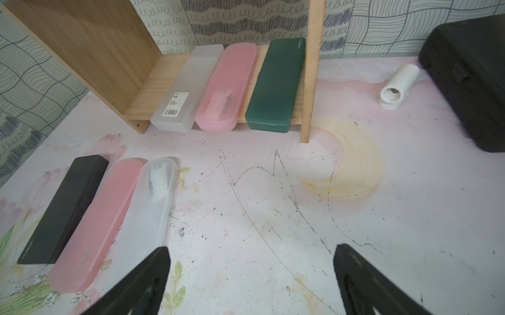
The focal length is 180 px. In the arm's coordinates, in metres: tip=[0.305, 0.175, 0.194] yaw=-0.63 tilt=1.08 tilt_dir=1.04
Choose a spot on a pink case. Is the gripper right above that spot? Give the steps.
Pink case: at (226, 88)
Where the gripper would land: (274, 274)
Error right in the image: about -0.062 m
Error up in the image: about 0.264 m
Image right, in the arm's axes = (cos(yaw), sin(yaw)) = (cos(-0.63), sin(-0.63)) = (0.808, -0.589)
Image up, in the arm's axes = (-sin(yaw), cos(yaw)) = (0.589, 0.808)
Move = error right * image right + error up * image up = -0.062 * (0.808, -0.589) + 0.264 * (0.589, 0.808) = (0.105, 0.250) m
Goal = tip + move = (0.305, 0.175) + (0.105, 0.250) = (0.410, 0.425) m
Distance to move = sqrt(0.105^2 + 0.250^2) = 0.271 m
Lined up (within 0.02 m)? 0.271 >= 0.02, so no
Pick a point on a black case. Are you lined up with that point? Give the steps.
Black case: at (64, 207)
Where the gripper would land: (274, 274)
Error right in the image: about -0.394 m
Error up in the image: about 0.100 m
Image right, in the arm's axes = (cos(yaw), sin(yaw)) = (cos(-0.63), sin(-0.63)) = (0.808, -0.589)
Image up, in the arm's axes = (-sin(yaw), cos(yaw)) = (0.589, 0.808)
Move = error right * image right + error up * image up = -0.394 * (0.808, -0.589) + 0.100 * (0.589, 0.808) = (-0.259, 0.313) m
Goal = tip + move = (0.305, 0.175) + (-0.259, 0.313) = (0.046, 0.488) m
Distance to move = sqrt((-0.259)^2 + 0.313^2) = 0.406 m
Lined up (within 0.02 m)? 0.406 >= 0.02, so no
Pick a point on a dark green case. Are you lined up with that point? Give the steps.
Dark green case: at (277, 84)
Where the gripper would land: (274, 274)
Error right in the image: about 0.029 m
Error up in the image: about 0.244 m
Image right, in the arm's axes = (cos(yaw), sin(yaw)) = (cos(-0.63), sin(-0.63)) = (0.808, -0.589)
Image up, in the arm's axes = (-sin(yaw), cos(yaw)) = (0.589, 0.808)
Move = error right * image right + error up * image up = 0.029 * (0.808, -0.589) + 0.244 * (0.589, 0.808) = (0.167, 0.180) m
Goal = tip + move = (0.305, 0.175) + (0.167, 0.180) = (0.472, 0.355) m
Distance to move = sqrt(0.167^2 + 0.180^2) = 0.246 m
Lined up (within 0.02 m)? 0.246 >= 0.02, so no
